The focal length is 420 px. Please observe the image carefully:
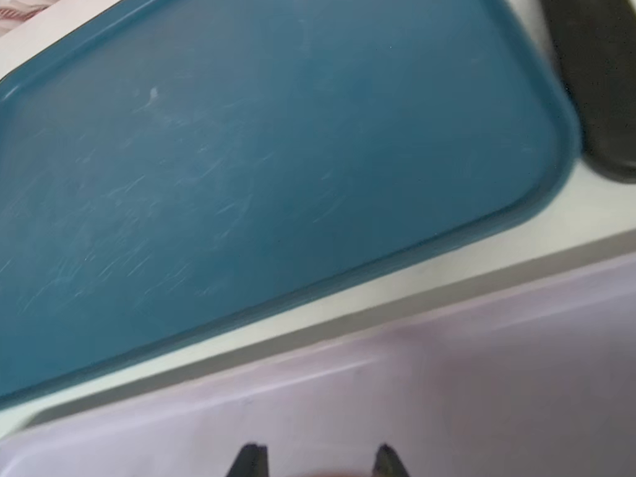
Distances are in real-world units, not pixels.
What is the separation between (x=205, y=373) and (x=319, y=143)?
0.115 meters

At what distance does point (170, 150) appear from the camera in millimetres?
248

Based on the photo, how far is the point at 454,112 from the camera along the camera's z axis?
18.7cm

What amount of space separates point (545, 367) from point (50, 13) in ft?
1.607

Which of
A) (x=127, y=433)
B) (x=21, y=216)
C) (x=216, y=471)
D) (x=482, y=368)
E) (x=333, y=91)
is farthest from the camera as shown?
(x=21, y=216)

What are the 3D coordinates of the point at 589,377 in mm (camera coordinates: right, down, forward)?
(87, 41, 135)

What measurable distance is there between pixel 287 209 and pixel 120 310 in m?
0.102

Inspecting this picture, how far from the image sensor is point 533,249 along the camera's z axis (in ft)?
0.512

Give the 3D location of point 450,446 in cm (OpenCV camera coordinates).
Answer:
(4.5, 6.5, 14.2)

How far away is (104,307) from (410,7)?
0.220 meters

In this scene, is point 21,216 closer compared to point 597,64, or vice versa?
point 597,64

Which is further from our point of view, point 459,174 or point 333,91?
point 333,91

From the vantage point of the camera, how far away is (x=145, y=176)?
0.813 ft

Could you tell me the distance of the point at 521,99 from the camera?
17.7cm

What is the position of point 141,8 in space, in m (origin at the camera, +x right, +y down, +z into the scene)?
(-0.138, -0.168, 0.321)

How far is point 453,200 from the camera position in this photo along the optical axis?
0.563 ft

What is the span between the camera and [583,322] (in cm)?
14.1

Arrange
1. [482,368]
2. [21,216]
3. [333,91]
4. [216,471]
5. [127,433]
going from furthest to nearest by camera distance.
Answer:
1. [21,216]
2. [333,91]
3. [127,433]
4. [216,471]
5. [482,368]

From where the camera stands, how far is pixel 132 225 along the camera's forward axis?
237mm

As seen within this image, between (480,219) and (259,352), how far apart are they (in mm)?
104

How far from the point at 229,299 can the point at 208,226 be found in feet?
0.134

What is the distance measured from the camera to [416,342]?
0.158 m

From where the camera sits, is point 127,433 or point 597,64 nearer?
point 597,64
